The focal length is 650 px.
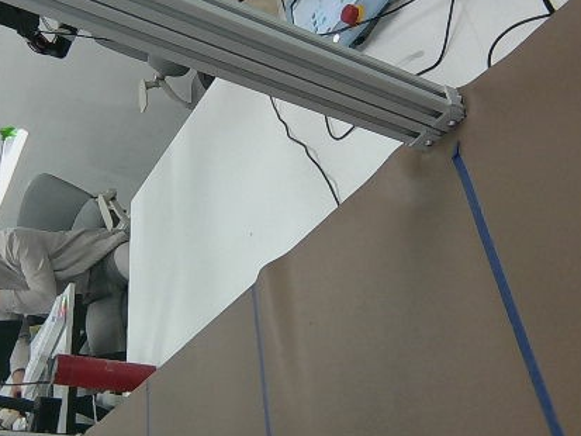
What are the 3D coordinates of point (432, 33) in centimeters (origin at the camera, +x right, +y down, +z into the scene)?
(19.2, -25.1, 89.0)

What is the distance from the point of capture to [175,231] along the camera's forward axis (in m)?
1.545

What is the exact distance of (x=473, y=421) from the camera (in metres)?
0.571

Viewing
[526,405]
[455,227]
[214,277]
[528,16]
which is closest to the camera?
[526,405]

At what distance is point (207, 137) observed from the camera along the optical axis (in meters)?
1.502

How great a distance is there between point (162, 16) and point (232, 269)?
787 mm

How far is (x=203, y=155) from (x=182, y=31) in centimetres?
98.6

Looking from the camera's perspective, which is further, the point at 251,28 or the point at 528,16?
the point at 528,16

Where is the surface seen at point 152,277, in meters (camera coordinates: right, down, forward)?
(-0.344, 0.150, 1.609)

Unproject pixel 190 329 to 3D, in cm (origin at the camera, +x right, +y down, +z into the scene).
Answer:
(-20.7, 23.2, 134.5)

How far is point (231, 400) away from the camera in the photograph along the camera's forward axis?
3.056 feet

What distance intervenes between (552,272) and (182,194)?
3.715 feet

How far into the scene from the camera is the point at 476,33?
0.820m

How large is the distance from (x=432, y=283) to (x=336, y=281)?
0.511 ft

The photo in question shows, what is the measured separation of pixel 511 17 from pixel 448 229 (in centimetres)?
30.0

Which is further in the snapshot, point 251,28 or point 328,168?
point 328,168

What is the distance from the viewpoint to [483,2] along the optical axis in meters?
0.818

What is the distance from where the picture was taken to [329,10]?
108.0cm

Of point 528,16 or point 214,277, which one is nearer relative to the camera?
point 528,16

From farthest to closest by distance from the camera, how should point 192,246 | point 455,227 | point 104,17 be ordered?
point 192,246 → point 455,227 → point 104,17

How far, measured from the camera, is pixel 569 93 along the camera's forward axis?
557mm

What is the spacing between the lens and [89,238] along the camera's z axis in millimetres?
2627

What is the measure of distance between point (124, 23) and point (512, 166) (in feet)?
1.166
